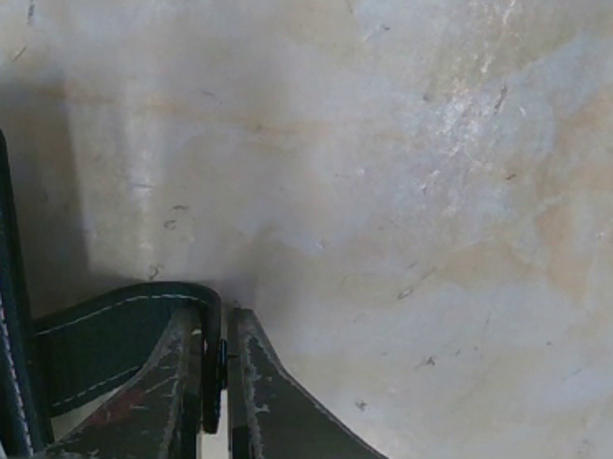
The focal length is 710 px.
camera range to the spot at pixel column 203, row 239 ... 6 inches
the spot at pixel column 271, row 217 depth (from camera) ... 6 inches
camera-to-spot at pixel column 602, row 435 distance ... 7 inches
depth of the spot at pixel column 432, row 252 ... 6 inches
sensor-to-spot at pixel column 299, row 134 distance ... 5 inches
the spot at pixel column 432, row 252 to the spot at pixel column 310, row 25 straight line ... 2 inches
